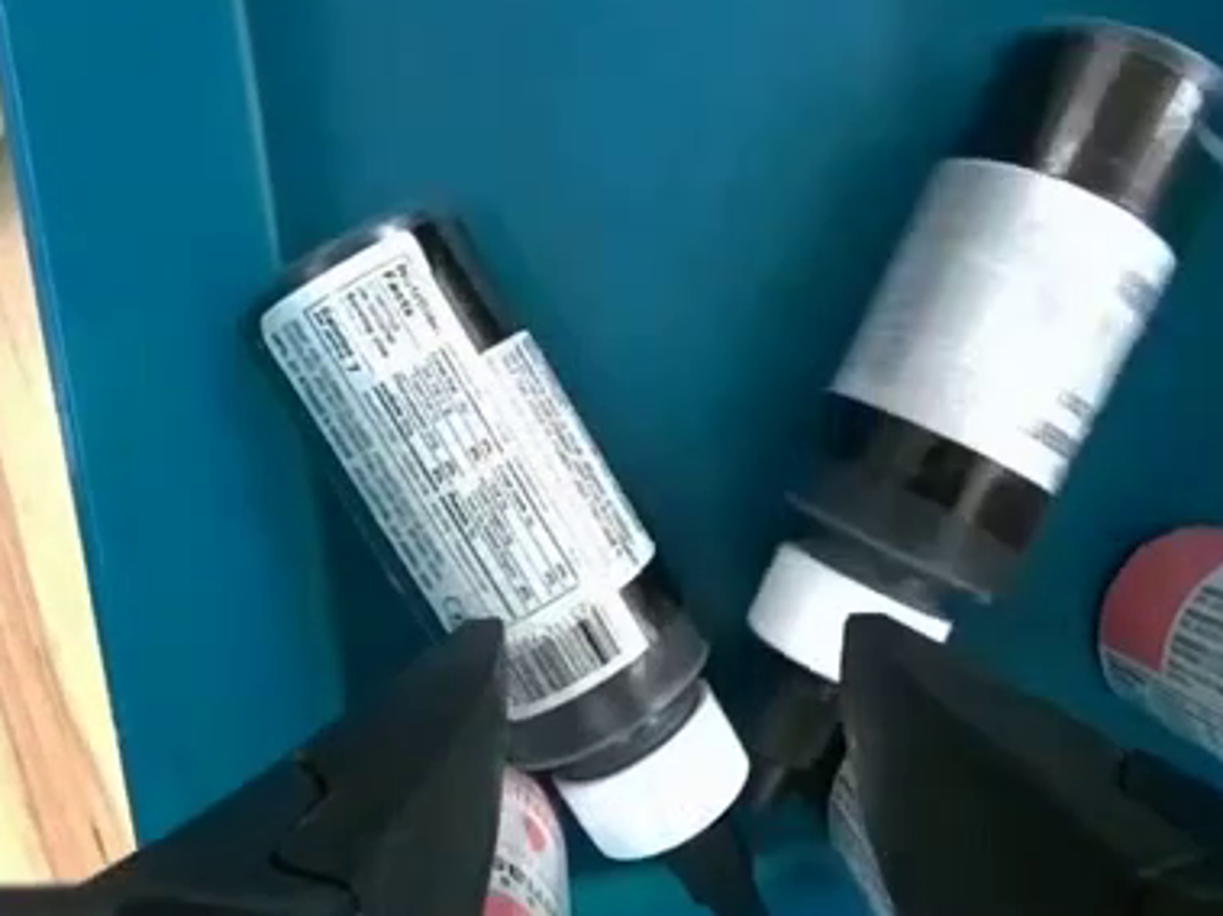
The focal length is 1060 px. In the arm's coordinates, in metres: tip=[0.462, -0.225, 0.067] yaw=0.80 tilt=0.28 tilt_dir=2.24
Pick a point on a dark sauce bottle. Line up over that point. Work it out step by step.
Dark sauce bottle: pixel (508, 543)
Spot straight below the gripper: (659, 607)
Offset right in the picture: about -0.021 m
Offset up in the picture: about 0.010 m
Picture right, in the arm's axes = (cos(yaw), sin(yaw)) = (cos(0.80), sin(0.80)) = (0.697, 0.717)
Picture up, in the arm's axes = (-sin(yaw), cos(yaw)) = (-0.717, 0.697)
Move = offset right * picture right + offset up * picture up = -0.021 * (0.697, 0.717) + 0.010 * (-0.717, 0.697) = (-0.022, -0.008) m
New position = tip + move = (0.462, -0.225) + (-0.022, -0.008) = (0.440, -0.233) m
Distance to move = sqrt((-0.022)^2 + (-0.008)^2) = 0.023 m
Lined up before moving (within 0.02 m)? 0.023 >= 0.02, so no
